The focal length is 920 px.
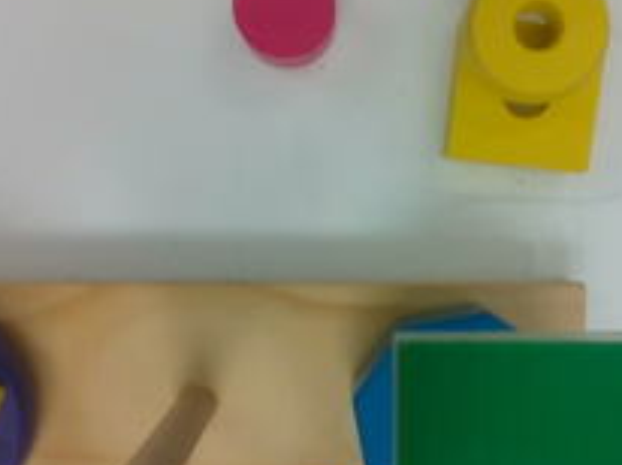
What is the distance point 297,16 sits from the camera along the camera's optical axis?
31.7cm

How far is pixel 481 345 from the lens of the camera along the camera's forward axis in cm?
10.9

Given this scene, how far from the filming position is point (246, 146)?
34.5cm

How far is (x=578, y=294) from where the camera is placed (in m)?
0.326

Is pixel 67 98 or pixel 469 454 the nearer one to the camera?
pixel 469 454

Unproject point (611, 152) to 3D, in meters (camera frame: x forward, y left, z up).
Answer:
(0.341, -0.112, 0.030)

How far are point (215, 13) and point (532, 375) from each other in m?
0.261

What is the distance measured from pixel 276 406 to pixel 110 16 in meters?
0.152

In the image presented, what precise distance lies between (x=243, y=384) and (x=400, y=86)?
0.123 meters

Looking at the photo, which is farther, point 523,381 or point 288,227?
point 288,227

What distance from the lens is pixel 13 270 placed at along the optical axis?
350 mm

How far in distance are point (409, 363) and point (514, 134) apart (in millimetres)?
227

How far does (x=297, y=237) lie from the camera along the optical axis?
13.60 inches

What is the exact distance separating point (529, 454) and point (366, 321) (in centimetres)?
22.0

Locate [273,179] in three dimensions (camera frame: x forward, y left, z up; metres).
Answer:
(0.345, 0.014, 0.020)

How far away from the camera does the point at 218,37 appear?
343mm

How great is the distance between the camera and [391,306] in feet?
1.073

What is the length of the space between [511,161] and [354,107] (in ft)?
0.202

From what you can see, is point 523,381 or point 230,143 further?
point 230,143

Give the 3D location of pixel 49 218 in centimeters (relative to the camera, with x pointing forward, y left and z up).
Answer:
(34.8, 9.5, 0.5)

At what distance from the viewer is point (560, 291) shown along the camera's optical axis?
32.6 centimetres
